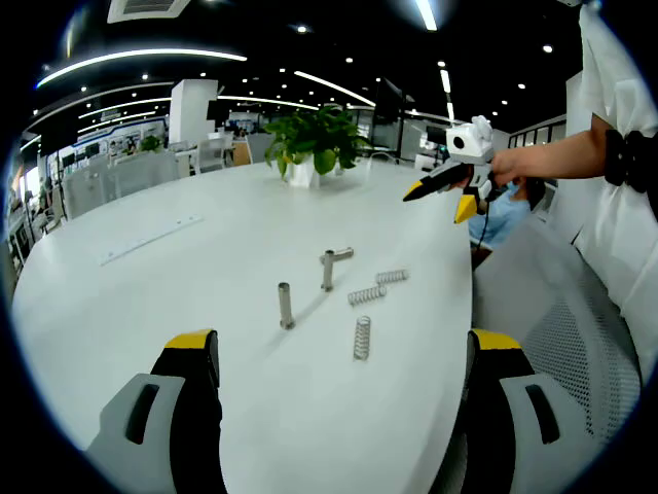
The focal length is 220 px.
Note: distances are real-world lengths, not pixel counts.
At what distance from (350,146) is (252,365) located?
0.721 metres

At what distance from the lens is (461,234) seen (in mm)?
530

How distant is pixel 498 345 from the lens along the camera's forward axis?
0.072 metres

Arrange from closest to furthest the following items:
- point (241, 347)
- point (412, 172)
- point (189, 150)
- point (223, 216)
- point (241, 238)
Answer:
point (241, 347) < point (241, 238) < point (223, 216) < point (412, 172) < point (189, 150)

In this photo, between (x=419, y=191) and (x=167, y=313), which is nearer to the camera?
(x=167, y=313)

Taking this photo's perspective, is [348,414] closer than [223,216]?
Yes

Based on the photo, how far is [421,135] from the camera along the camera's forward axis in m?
5.051

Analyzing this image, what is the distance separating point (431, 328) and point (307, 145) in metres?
0.604

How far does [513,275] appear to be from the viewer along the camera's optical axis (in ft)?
0.816

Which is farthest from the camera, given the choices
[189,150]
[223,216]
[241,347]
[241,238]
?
[189,150]

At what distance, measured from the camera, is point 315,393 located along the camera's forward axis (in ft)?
0.523

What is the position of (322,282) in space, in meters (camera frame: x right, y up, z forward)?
(-0.022, -0.059, 0.305)

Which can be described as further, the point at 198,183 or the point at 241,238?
the point at 198,183

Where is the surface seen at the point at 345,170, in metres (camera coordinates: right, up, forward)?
(0.046, 0.392, 1.169)

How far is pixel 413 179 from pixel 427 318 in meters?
1.097

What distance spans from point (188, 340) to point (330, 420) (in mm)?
135

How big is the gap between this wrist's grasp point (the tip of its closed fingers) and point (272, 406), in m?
0.106

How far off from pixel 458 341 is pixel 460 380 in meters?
0.058

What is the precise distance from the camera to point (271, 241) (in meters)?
0.394

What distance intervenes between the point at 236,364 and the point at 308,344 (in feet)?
0.261

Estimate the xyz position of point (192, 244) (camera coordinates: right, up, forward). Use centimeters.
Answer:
(-27.7, -0.7, 35.0)

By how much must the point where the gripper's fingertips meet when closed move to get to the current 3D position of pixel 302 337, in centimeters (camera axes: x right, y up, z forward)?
(-4.1, -4.5, 10.2)

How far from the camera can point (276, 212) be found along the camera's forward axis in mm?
521

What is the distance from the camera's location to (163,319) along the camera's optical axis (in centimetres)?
19.2

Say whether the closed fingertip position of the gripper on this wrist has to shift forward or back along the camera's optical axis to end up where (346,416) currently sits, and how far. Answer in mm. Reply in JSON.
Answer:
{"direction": "forward", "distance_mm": 26}

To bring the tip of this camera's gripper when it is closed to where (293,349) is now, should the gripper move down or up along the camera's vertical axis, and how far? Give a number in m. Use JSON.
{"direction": "down", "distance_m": 0.053}

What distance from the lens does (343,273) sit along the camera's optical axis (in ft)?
1.080
